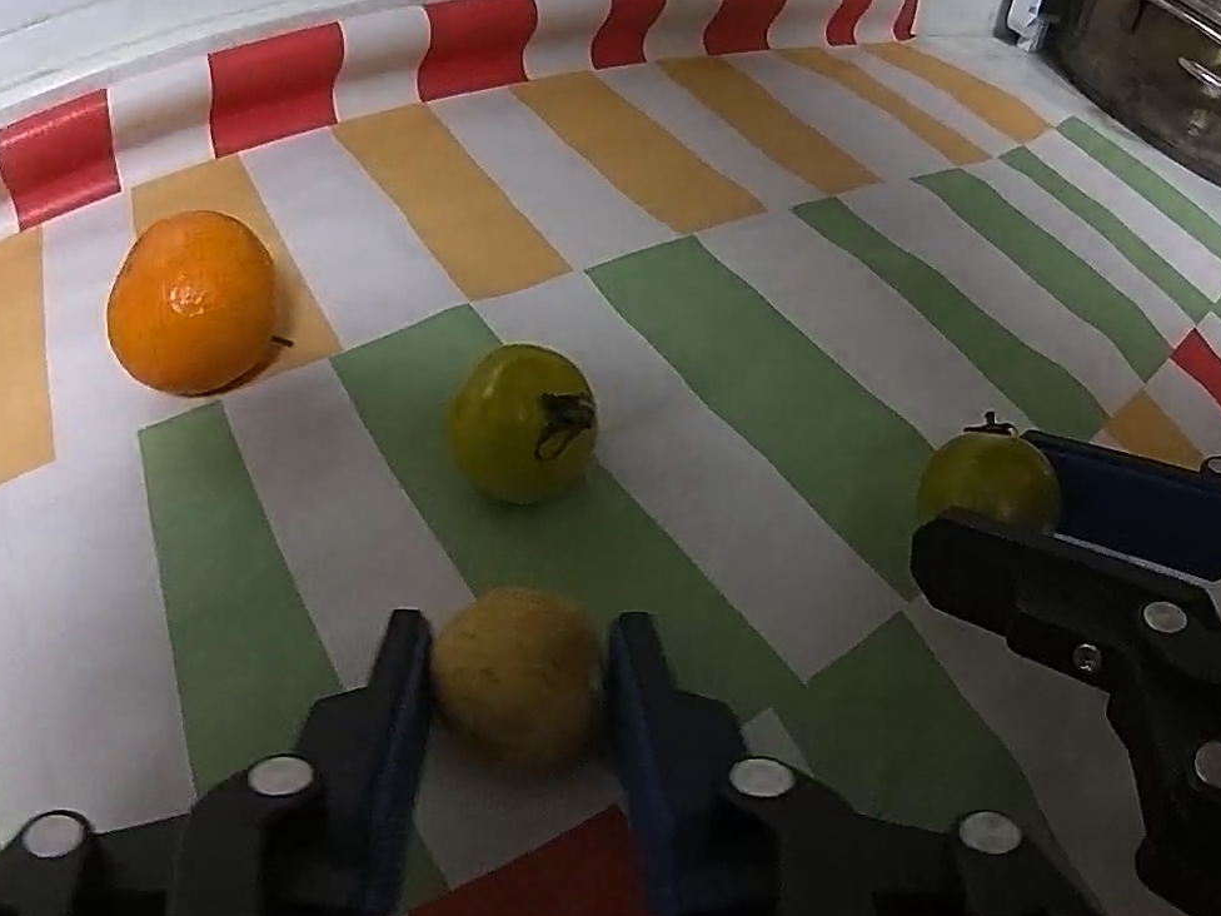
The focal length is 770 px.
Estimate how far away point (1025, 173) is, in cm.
26.4
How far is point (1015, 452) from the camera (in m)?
0.115
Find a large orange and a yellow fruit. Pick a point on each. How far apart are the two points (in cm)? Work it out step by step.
Large orange: pixel (190, 314), depth ≈ 14.4 cm
Yellow fruit: pixel (517, 658), depth ≈ 10.5 cm
Offset in the image plane ≈ 8.6 cm
Depth offset = 14.4 − 10.5 = 3.9 cm
Straight-line distance = √(offset in the image plane² + depth offset²) = √(8.6² + 3.9²) = 9.4 cm
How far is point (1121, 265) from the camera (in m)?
0.226
